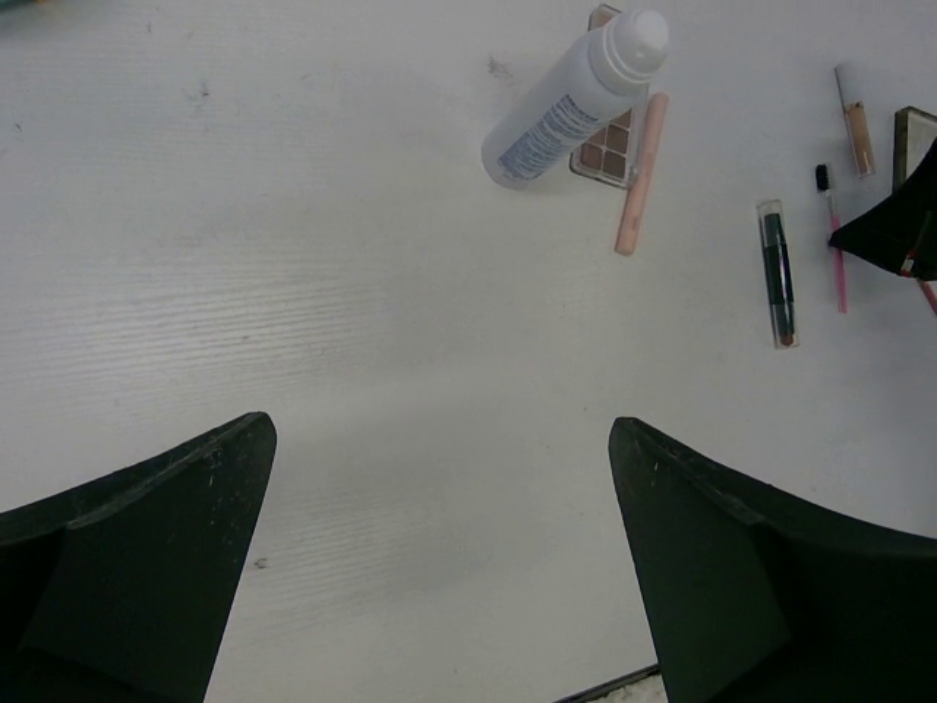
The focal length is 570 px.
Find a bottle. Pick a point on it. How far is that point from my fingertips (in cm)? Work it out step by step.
Where the fingertips would meet: at (442, 425), depth: about 14.9 cm
Bottle: at (600, 76), depth: about 26.9 cm
Ahead = object depth - fingertip depth = 26.9 - 14.9 = 12.0 cm
Right of the fingertips: about 7.1 cm
Down from the fingertips: about -15.1 cm
Total distance = sqrt(ahead^2 + right^2 + down^2) = sqrt(12.0^2 + 7.1^2 + (-15.1)^2) = 20.6 cm
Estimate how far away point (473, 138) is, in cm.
38.7
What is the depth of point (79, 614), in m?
0.075
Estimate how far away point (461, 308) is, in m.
0.378
